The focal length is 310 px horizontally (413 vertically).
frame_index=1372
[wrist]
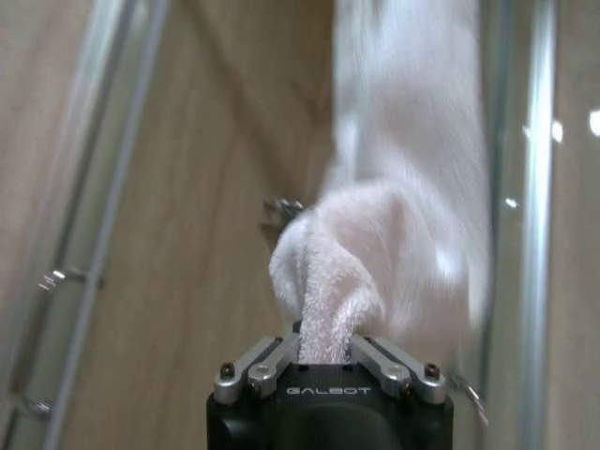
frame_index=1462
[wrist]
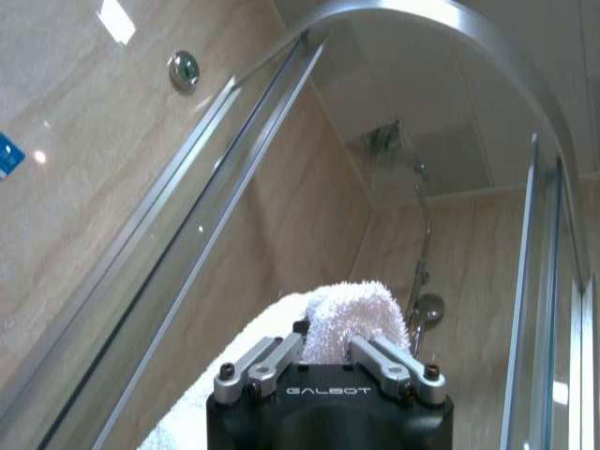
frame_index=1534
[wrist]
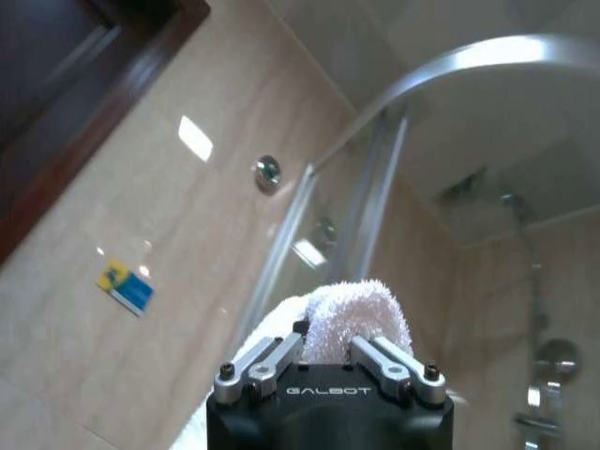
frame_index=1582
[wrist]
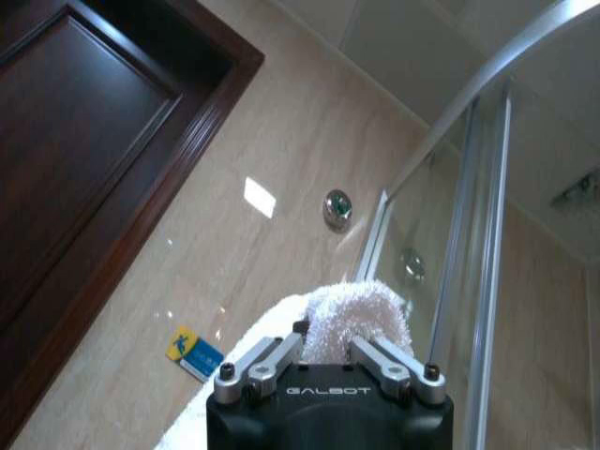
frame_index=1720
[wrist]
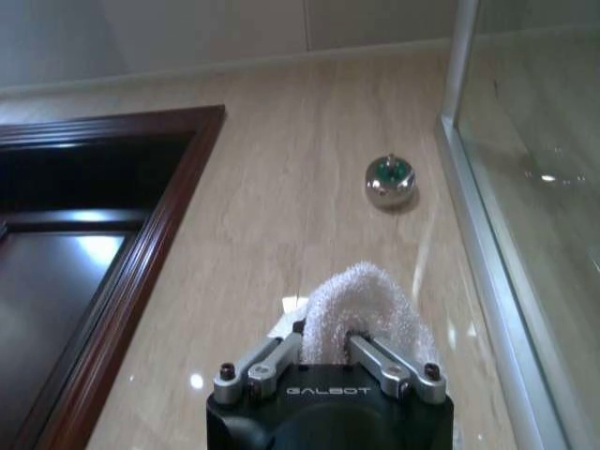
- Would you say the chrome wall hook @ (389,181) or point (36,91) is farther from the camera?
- Point (36,91)
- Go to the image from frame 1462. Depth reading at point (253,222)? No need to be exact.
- 109 centimeters
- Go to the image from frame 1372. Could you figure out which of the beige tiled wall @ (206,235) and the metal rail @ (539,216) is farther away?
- The beige tiled wall
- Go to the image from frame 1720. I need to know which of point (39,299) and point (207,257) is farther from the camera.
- Point (39,299)
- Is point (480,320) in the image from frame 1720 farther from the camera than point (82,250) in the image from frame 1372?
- No
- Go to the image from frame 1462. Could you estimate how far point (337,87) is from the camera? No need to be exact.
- 124 centimeters
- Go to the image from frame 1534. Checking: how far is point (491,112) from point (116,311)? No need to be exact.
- 120 centimeters
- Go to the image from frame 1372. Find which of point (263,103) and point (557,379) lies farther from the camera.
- Point (263,103)
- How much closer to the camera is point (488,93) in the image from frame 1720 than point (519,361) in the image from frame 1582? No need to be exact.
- 40 centimeters
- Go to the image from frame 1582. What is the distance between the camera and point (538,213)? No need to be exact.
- 110 centimeters
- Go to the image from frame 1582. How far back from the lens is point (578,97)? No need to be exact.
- 84 centimeters
